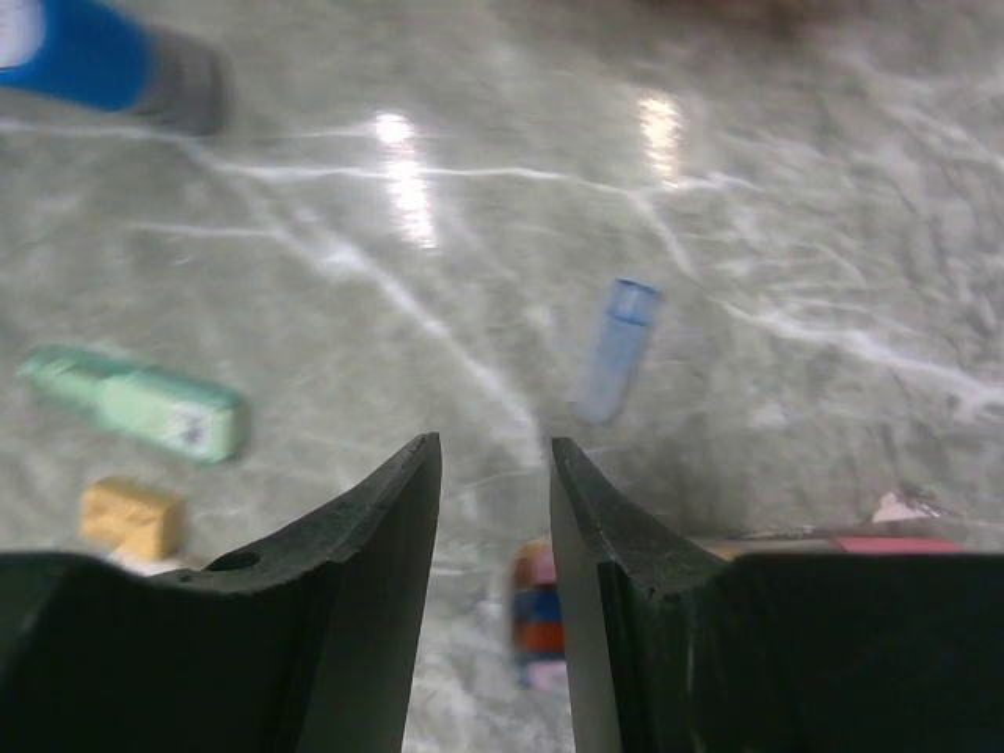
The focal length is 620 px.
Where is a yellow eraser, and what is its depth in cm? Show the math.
Position in the image: (130, 516)
Endpoints: (83, 502), (181, 534)
Apparent size = sqrt((181 - 83)^2 + (534 - 502)^2) = 103 px
Actual size: about 3.7 cm
Depth = focal length * actual size / apparent size = 620 * 3.7 / 103 = 22.3 cm
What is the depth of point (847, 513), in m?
0.19
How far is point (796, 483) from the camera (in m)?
0.19
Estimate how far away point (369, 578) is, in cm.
8.6
